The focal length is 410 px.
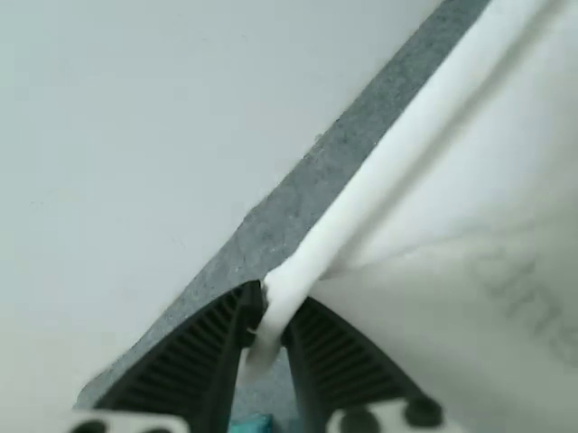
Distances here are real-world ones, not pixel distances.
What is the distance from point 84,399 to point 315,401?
555mm

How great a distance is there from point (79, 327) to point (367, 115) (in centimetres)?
39.0

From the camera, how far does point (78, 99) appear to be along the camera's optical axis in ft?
1.05

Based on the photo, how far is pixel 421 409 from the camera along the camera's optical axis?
0.07 meters

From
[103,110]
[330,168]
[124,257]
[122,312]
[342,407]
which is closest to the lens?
[342,407]

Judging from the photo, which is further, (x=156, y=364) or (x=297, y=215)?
(x=297, y=215)

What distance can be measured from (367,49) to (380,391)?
35.6cm

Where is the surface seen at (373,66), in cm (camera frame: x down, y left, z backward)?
(-14.4, -8.2, -38.9)

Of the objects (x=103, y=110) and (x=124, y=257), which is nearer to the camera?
(x=103, y=110)

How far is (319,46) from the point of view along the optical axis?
14.40 inches

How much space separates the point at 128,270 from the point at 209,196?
0.400 ft

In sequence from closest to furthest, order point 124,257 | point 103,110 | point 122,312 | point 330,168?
point 103,110, point 330,168, point 124,257, point 122,312

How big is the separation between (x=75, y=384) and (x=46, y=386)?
3.3 centimetres

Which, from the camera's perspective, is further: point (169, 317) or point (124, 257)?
point (169, 317)

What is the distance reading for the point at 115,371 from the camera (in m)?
0.51

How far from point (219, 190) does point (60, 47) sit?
7.18 inches

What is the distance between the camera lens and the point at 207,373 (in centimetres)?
9.0

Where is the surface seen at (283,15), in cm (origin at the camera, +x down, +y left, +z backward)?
(-16.8, 0.4, -34.2)

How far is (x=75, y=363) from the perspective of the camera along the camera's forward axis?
49.8 cm

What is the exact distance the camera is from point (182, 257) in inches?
17.83

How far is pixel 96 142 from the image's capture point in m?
0.34

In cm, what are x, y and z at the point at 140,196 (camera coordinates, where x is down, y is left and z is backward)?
(-2.0, 14.1, -39.1)

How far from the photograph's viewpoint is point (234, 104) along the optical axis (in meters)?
0.37
